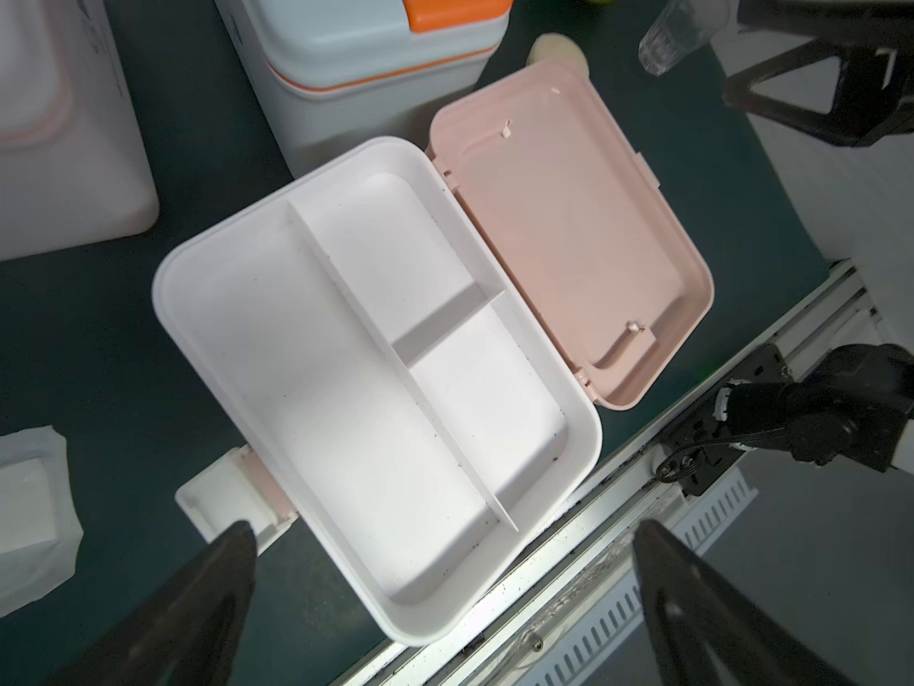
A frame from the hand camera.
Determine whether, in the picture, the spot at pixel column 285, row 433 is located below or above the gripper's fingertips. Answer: above
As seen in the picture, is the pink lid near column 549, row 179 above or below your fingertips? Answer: above
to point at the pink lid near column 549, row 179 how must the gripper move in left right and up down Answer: 3.1 inches to the right, 2.2 inches up
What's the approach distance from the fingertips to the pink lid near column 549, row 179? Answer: 9.2 inches
